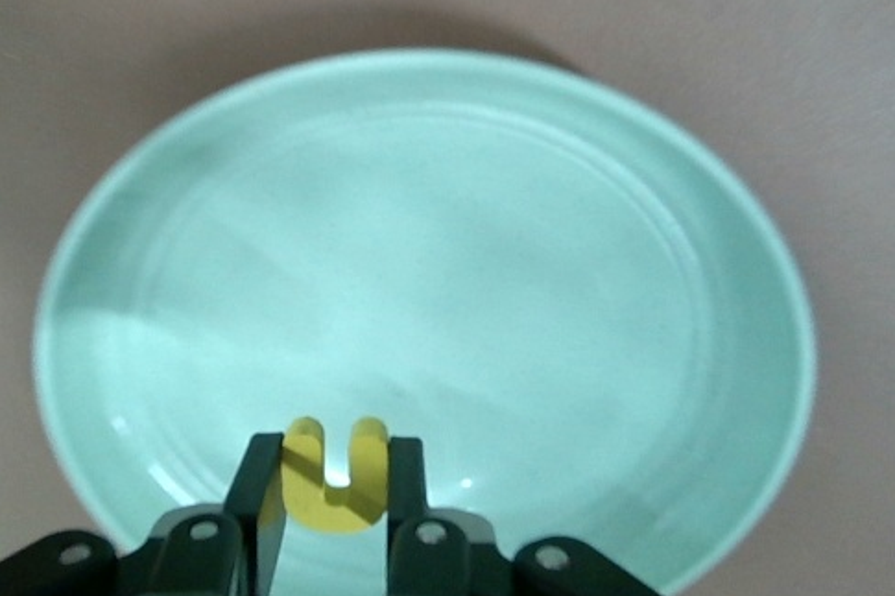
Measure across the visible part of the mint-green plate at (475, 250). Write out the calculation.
Real size ≈ 18.4 cm
Edge pixels: (46, 278), (813, 343)
Size in pixels = √((813 − 46)² + (343 − 278)²) = 770 px
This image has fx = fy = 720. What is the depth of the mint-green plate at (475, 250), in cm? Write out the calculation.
Depth = focal length × real size / size in pixels = 720 × 18.4 / 770 = 17.2 cm
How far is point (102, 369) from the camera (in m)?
0.197
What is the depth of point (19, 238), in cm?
19.6
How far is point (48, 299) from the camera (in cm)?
17.1
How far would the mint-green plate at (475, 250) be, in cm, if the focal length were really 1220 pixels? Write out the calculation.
Depth = focal length × real size / size in pixels = 1220 × 18.4 / 770 = 29.2 cm
